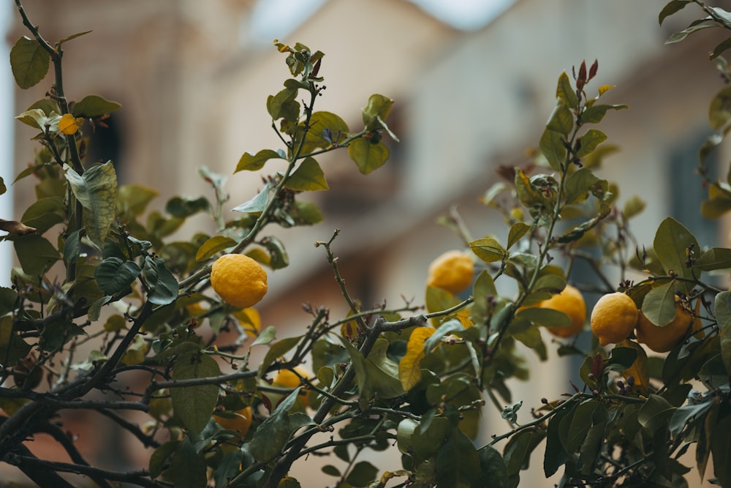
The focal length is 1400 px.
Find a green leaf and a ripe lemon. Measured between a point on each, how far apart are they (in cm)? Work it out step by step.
Green leaf: pixel (96, 197), depth ≈ 149.9 cm
Ripe lemon: pixel (238, 280), depth ≈ 160.3 cm
Offset in the image plane ≈ 17.0 cm
Depth offset = 160.3 - 149.9 = 10.4 cm
Total distance = √(offset in the image plane² + depth offset²) = √(17.0² + 10.4²) = 19.9 cm
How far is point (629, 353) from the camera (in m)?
1.588
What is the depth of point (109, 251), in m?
1.507
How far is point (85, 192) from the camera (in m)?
1.496
